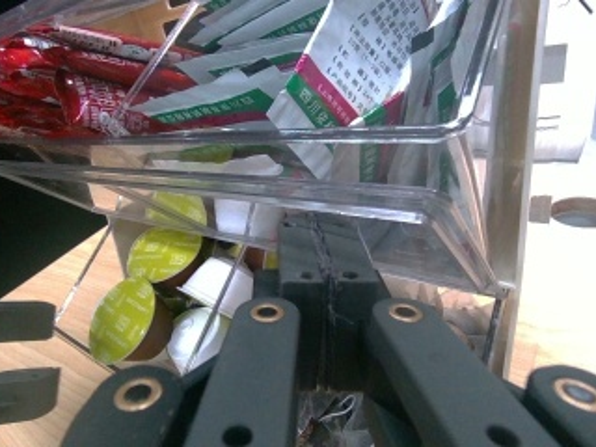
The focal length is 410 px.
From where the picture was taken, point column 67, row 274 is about 19.1 in away.
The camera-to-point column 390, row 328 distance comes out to 2.7 in.
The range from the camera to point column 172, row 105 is 5.9 in.
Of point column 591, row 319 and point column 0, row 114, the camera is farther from point column 591, row 319.
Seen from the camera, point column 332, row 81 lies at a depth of 5.0 in.
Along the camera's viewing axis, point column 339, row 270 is 3.3 in out.
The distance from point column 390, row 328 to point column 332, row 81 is 3.4 in.
